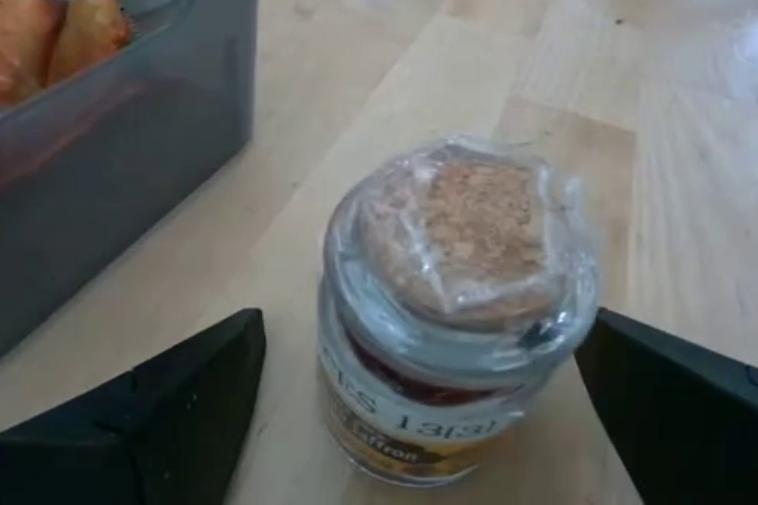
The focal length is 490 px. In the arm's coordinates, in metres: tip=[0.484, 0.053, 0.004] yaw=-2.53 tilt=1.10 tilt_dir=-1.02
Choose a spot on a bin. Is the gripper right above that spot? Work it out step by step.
Bin: pixel (61, 187)
Going straight down, the gripper lands at: (414, 322)
Error right in the image ≈ -0.077 m
Error up in the image ≈ 0.016 m
Image right, in the arm's axes = (cos(yaw), sin(yaw)) = (cos(-2.53), sin(-2.53)) = (-0.819, -0.574)
Image up, in the arm's axes = (-sin(yaw), cos(yaw)) = (0.574, -0.819)
Move = error right × image right + error up × image up = -0.077 × (-0.819, -0.574) + 0.016 × (0.574, -0.819) = (0.072, 0.031) m
New position = tip + move = (0.484, 0.053) + (0.072, 0.031) = (0.556, 0.084) m
Distance to move = √(0.072² + 0.031²) = 0.078 m
Lined up (within 0.02 m)? 0.078 ≥ 0.02, so no
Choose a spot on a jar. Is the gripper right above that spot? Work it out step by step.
Jar: pixel (454, 311)
Going straight down, the gripper lands at: (414, 322)
Error right in the image ≈ -0.006 m, ignoring height (the point only appears right of the landing spot because of the viewpoint)
Error up in the image ≈ -0.028 m, ignoring height (the point only appears above the landing spot because of the viewpoint)
Image right, in the arm's axes = (cos(yaw), sin(yaw)) = (cos(-2.53), sin(-2.53)) = (-0.819, -0.574)
Image up, in the arm's axes = (-sin(yaw), cos(yaw)) = (0.574, -0.819)
Move = error right × image right + error up × image up = -0.006 × (-0.819, -0.574) + (-0.028) × (0.574, -0.819) = (-0.011, 0.026) m
New position = tip + move = (0.484, 0.053) + (-0.011, 0.026) = (0.473, 0.079) m
Distance to move = √((-0.011)² + 0.026²) = 0.028 m
Lined up (within 0.02 m)? 0.028 ≥ 0.02, so no
